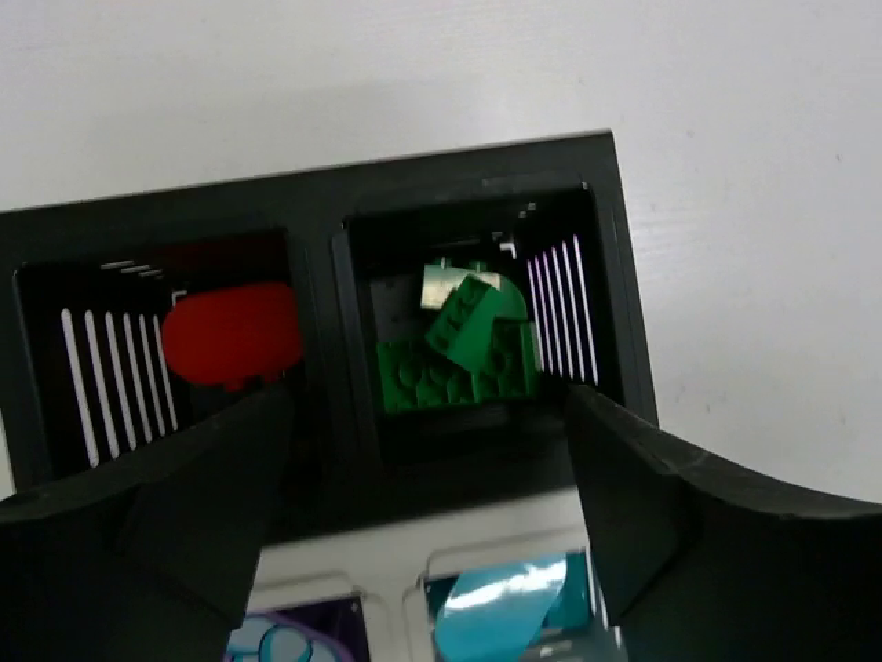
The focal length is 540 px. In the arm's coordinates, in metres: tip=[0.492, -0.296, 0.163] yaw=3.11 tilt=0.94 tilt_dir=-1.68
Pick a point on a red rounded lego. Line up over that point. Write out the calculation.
Red rounded lego: at (232, 331)
Where the gripper would land: (409, 384)
Error right in the picture ≈ -0.073 m
Error up in the picture ≈ 0.023 m
Picture right, in the arm's axes = (cos(yaw), sin(yaw)) = (cos(3.11), sin(3.11)) = (-1.000, 0.032)
Picture up, in the arm's axes = (-sin(yaw), cos(yaw)) = (-0.032, -1.000)
Move = error right × picture right + error up × picture up = -0.073 × (-1.000, 0.032) + 0.023 × (-0.032, -1.000) = (0.072, -0.025) m
Target = tip + move = (0.492, -0.296) + (0.072, -0.025) = (0.564, -0.321) m
Length of the move = √(0.072² + (-0.025)²) = 0.076 m
Lined up to begin with (within 0.02 m)? 0.076 ≥ 0.02, so no
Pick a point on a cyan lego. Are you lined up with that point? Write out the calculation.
Cyan lego: at (503, 607)
Where the gripper would land: (409, 384)
Error right in the picture ≈ 0.034 m
Error up in the picture ≈ -0.083 m
Picture right, in the arm's axes = (cos(yaw), sin(yaw)) = (cos(3.11), sin(3.11)) = (-1.000, 0.032)
Picture up, in the arm's axes = (-sin(yaw), cos(yaw)) = (-0.032, -1.000)
Move = error right × picture right + error up × picture up = 0.034 × (-1.000, 0.032) + (-0.083) × (-0.032, -1.000) = (-0.031, 0.084) m
Target = tip + move = (0.492, -0.296) + (-0.031, 0.084) = (0.461, -0.212) m
Length of the move = √((-0.031)² + 0.084²) = 0.090 m
Lined up (within 0.02 m)? 0.090 ≥ 0.02, so no
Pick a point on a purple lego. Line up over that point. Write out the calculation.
Purple lego: at (296, 637)
Where the gripper would land: (409, 384)
Error right in the picture ≈ -0.043 m
Error up in the picture ≈ -0.091 m
Picture right, in the arm's axes = (cos(yaw), sin(yaw)) = (cos(3.11), sin(3.11)) = (-1.000, 0.032)
Picture up, in the arm's axes = (-sin(yaw), cos(yaw)) = (-0.032, -1.000)
Move = error right × picture right + error up × picture up = -0.043 × (-1.000, 0.032) + (-0.091) × (-0.032, -1.000) = (0.046, 0.090) m
Target = tip + move = (0.492, -0.296) + (0.046, 0.090) = (0.538, -0.206) m
Length of the move = √(0.046² + 0.090²) = 0.101 m
Lined up to begin with (within 0.02 m)? 0.101 ≥ 0.02, so no
